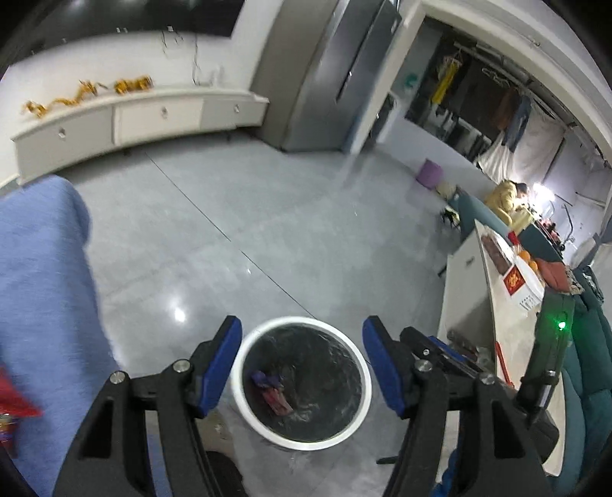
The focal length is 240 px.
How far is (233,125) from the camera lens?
1486 mm

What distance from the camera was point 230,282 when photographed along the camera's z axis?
755 mm

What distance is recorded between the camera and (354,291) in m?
0.93

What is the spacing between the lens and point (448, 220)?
2.07m

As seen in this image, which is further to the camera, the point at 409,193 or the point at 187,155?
the point at 409,193

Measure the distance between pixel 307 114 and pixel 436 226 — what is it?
4.794ft

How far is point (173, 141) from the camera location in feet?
4.43

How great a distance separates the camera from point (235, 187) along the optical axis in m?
1.17

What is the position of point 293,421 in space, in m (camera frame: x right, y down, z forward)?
(-0.022, 0.383, 0.451)

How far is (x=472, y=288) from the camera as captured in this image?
2.315 ft

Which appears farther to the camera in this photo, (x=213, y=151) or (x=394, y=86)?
(x=394, y=86)

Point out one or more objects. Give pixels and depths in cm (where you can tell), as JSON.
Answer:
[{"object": "red packet", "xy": [279, 401], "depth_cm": 48.2}, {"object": "grey fridge", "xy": [325, 77], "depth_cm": 135.2}, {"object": "white-rimmed trash bin", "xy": [245, 398]}, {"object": "white counter", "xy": [509, 344]}, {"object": "low white cabinet", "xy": [145, 119], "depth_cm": 93.1}, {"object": "purple wrapper", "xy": [262, 377], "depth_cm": 50.2}]

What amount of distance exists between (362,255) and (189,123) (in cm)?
132.6

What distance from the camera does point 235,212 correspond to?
101.7 centimetres

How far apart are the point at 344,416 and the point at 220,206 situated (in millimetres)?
953

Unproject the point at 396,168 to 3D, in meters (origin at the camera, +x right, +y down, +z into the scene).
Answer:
(1.269, -1.201, 2.846)

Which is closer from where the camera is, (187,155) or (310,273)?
(310,273)

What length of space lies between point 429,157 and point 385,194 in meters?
1.88
